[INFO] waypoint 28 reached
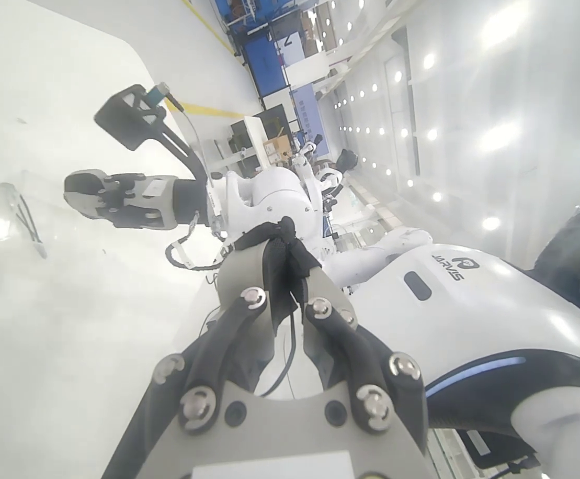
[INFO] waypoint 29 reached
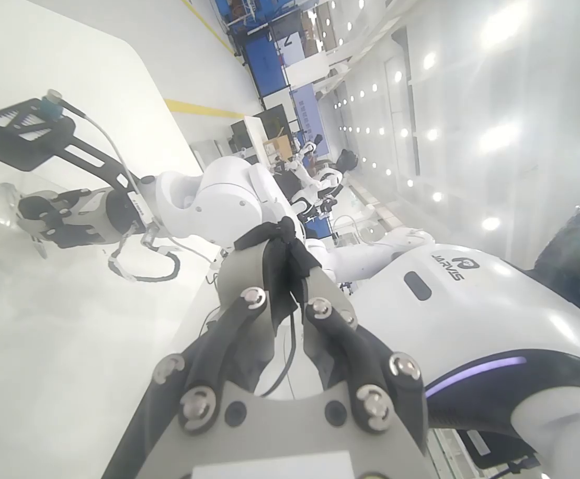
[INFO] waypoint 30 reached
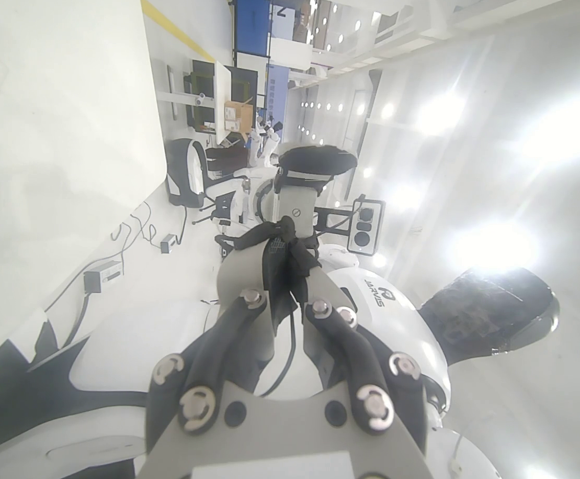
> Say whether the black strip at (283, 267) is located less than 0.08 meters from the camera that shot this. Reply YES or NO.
NO
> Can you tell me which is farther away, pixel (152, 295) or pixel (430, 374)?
pixel (152, 295)
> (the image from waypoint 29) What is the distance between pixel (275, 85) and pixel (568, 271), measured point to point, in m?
6.27 meters
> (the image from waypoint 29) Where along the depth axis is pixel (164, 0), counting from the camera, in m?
2.65 meters
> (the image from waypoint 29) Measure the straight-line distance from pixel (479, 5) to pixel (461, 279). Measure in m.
5.22 meters
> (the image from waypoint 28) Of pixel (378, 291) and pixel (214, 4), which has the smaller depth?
pixel (378, 291)
